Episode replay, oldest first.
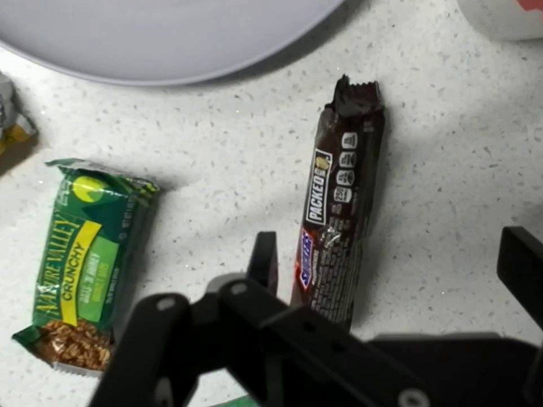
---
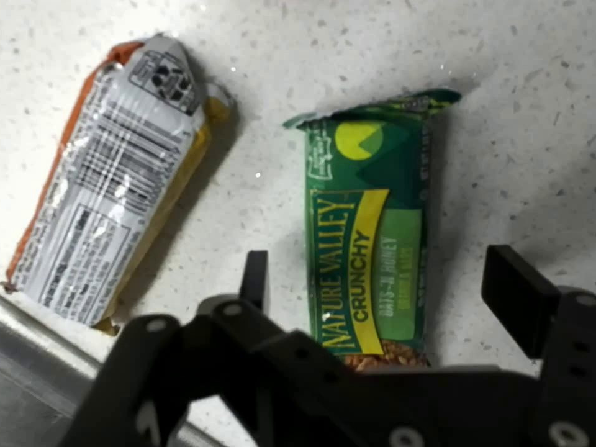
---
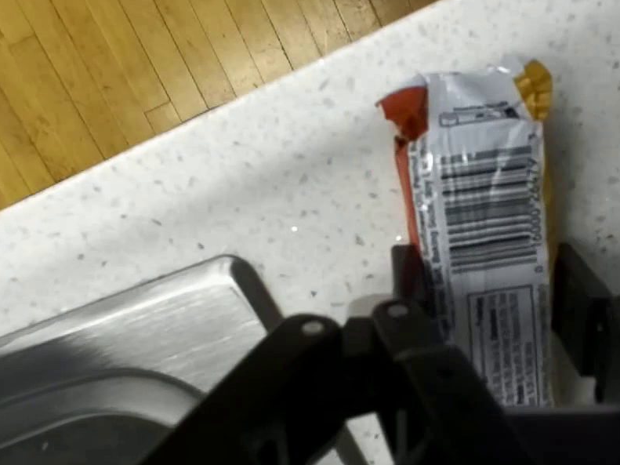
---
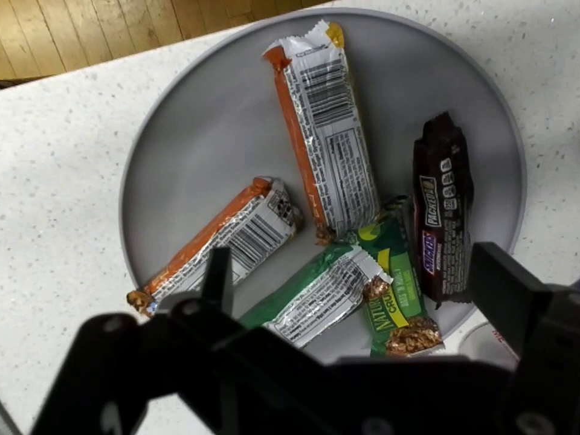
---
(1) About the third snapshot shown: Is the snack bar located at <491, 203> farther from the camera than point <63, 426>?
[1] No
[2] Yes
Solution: [1] No
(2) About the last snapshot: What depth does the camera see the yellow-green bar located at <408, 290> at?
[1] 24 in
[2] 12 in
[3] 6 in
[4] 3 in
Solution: [2] 12 in
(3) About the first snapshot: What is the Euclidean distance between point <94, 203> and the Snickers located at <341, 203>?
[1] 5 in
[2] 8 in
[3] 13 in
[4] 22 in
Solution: [1] 5 in
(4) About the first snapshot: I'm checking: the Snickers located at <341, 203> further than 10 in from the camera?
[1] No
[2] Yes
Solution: [1] No
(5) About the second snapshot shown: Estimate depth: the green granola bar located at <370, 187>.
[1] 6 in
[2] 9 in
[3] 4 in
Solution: [1] 6 in
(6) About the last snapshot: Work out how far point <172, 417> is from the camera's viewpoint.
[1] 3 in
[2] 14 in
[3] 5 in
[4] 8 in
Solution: [2] 14 in
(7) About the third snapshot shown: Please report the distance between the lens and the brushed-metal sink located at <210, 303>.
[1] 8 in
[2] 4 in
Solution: [1] 8 in
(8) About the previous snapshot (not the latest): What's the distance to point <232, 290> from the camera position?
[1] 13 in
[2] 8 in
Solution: [2] 8 in
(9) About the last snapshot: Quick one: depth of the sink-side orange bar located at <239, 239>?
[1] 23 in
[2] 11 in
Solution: [2] 11 in
